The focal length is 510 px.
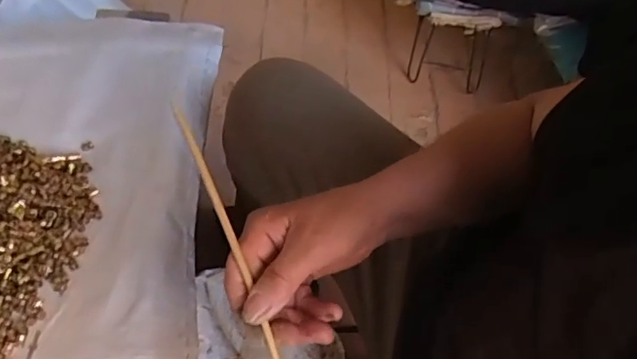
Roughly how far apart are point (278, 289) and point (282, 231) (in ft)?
0.13

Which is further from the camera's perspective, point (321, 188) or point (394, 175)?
point (321, 188)

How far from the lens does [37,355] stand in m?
0.49

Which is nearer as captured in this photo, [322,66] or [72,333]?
[72,333]

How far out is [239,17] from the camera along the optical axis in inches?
59.94

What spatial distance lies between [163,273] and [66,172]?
0.17 meters

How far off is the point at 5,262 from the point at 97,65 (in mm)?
262

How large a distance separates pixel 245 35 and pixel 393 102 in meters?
0.53

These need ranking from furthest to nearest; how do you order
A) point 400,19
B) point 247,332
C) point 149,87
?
point 400,19 → point 149,87 → point 247,332

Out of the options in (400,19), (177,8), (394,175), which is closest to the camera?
(394,175)

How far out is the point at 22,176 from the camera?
0.55 m

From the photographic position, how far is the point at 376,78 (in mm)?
1320

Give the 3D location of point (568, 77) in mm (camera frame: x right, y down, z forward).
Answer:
(639, -261, 1270)

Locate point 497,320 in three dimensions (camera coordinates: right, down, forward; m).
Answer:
(0.117, 0.092, 0.322)

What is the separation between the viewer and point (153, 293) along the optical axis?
51.2 cm

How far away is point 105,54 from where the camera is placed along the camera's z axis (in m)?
0.67

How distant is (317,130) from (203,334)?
287mm

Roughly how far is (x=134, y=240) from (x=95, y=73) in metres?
0.23

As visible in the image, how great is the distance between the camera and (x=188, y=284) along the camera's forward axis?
0.55 metres

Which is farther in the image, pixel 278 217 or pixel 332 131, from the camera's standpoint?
pixel 332 131

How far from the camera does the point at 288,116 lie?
61.0cm

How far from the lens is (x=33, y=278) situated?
1.694 ft

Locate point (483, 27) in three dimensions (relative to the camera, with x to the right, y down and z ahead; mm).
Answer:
(379, -347, 1155)
